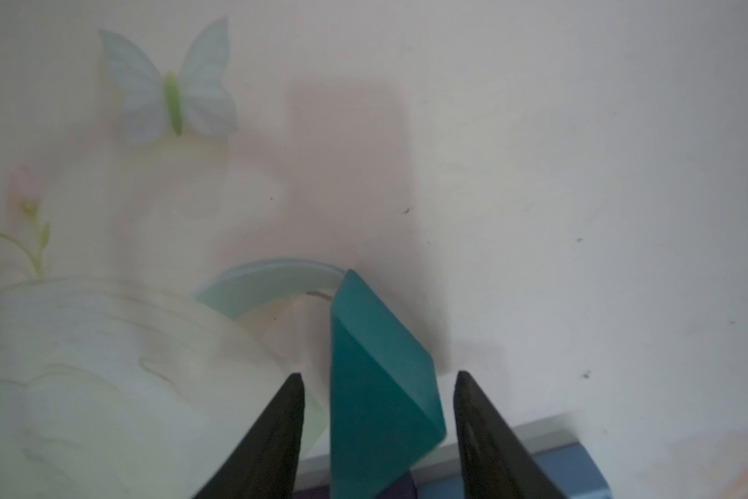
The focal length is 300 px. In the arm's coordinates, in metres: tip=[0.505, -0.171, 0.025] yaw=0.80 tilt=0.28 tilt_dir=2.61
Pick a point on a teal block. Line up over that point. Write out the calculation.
Teal block: at (387, 407)
Where the gripper would land: (382, 391)
Offset right in the image: about 0.002 m
Offset up in the image: about 0.006 m, after correcting for the viewing angle (in raw pixels, the point is below the landing spot)
Image right, in the arm's axes = (cos(yaw), sin(yaw)) = (cos(0.80), sin(0.80)) = (0.697, 0.717)
Image up, in the arm's axes = (-sin(yaw), cos(yaw)) = (-0.717, 0.697)
Move = offset right * image right + offset up * image up = 0.002 * (0.697, 0.717) + 0.006 * (-0.717, 0.697) = (-0.003, 0.006) m
Target = tip + move = (0.505, -0.171) + (-0.003, 0.006) = (0.502, -0.165) m
Distance to move = sqrt((-0.003)^2 + 0.006^2) = 0.007 m
Lined up to begin with (within 0.02 m)? 0.007 < 0.02, so yes
